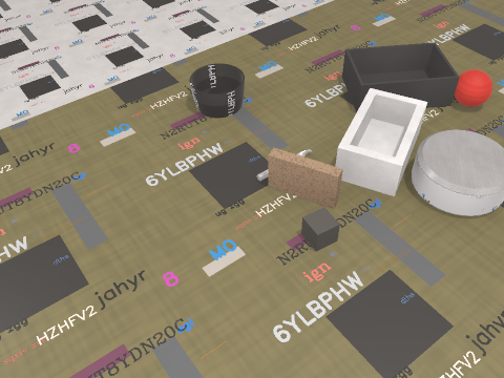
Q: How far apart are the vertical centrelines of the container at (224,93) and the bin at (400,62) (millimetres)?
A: 201 mm
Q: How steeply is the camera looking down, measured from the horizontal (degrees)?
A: 46°
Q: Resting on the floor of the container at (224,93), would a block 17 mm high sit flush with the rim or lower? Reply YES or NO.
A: YES
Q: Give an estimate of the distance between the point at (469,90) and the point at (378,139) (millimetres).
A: 117 mm
